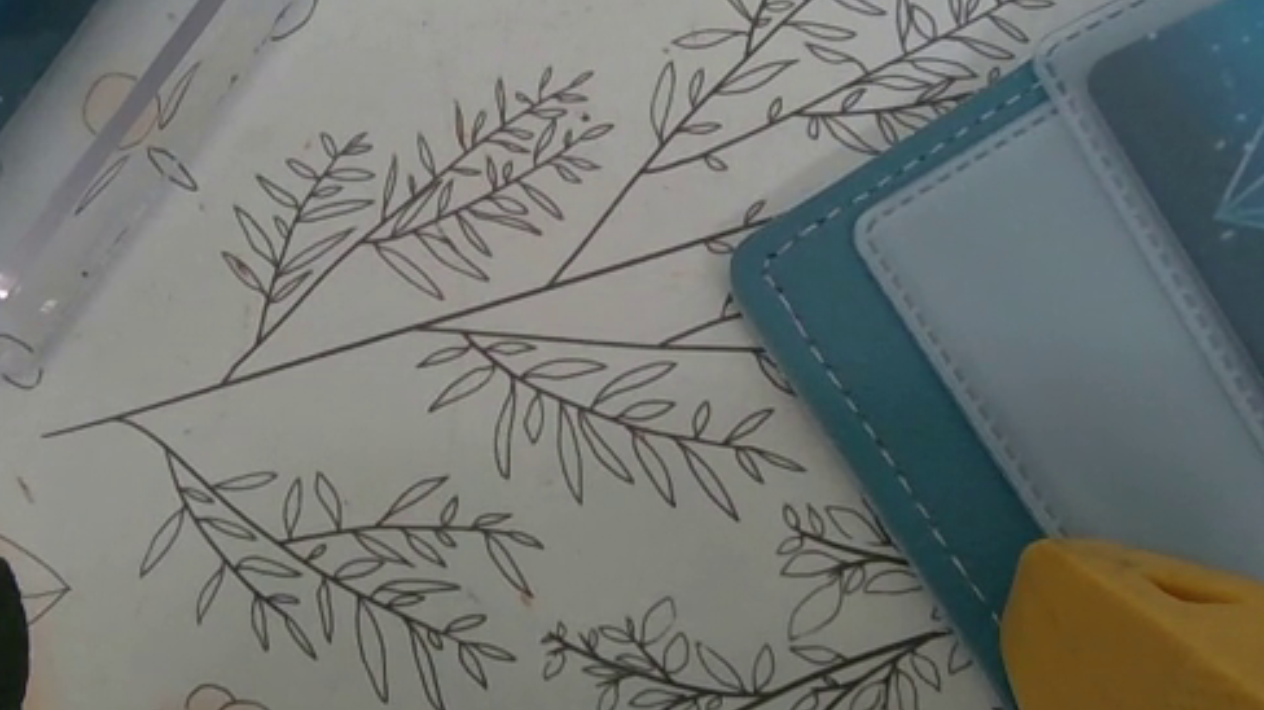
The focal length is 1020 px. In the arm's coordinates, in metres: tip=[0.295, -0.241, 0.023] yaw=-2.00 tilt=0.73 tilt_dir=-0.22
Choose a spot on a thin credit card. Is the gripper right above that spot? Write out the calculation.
Thin credit card: at (1210, 102)
Spot straight below the gripper: (536, 584)
Offset right in the picture ~ 0.069 m
Offset up in the picture ~ 0.045 m
Picture right, in the arm's axes = (cos(yaw), sin(yaw)) = (cos(-2.00), sin(-2.00)) = (-0.416, -0.909)
Picture up, in the arm's axes = (-sin(yaw), cos(yaw)) = (0.909, -0.416)
Move = offset right * picture right + offset up * picture up = 0.069 * (-0.416, -0.909) + 0.045 * (0.909, -0.416) = (0.012, -0.081) m
Target = tip + move = (0.295, -0.241) + (0.012, -0.081) = (0.307, -0.322) m
Distance to move = sqrt(0.012**2 + (-0.081)**2) = 0.082 m
Lined up (within 0.02 m)? 0.082 >= 0.02, so no
